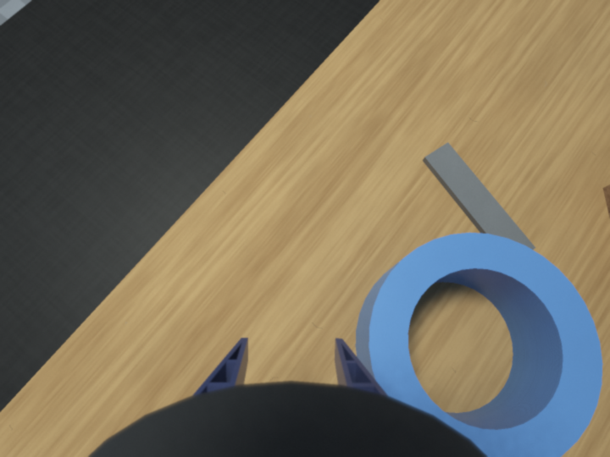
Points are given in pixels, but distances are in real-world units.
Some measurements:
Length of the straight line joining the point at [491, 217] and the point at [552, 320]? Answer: about 7.9 cm
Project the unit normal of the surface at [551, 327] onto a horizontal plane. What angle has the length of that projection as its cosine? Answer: about 1 degree
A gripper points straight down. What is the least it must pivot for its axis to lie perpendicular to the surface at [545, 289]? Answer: about 0 degrees
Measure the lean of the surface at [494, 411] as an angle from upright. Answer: about 0 degrees
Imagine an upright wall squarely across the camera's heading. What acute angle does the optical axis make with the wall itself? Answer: about 16 degrees
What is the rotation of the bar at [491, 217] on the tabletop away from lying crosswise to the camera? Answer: about 56 degrees
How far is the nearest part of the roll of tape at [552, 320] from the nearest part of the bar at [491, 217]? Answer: about 0.6 cm
